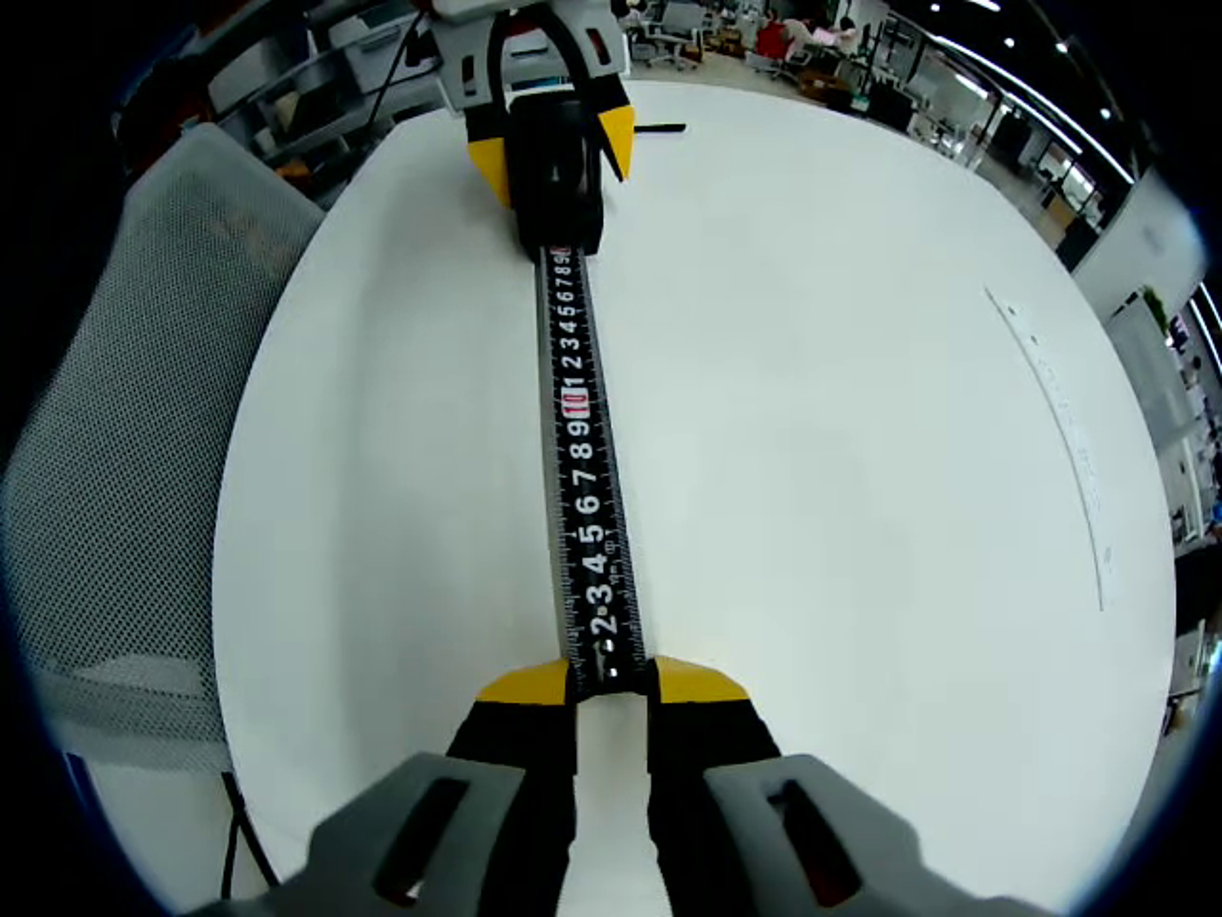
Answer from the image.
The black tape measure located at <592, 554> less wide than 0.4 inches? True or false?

false

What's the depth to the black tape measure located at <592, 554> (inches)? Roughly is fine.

5

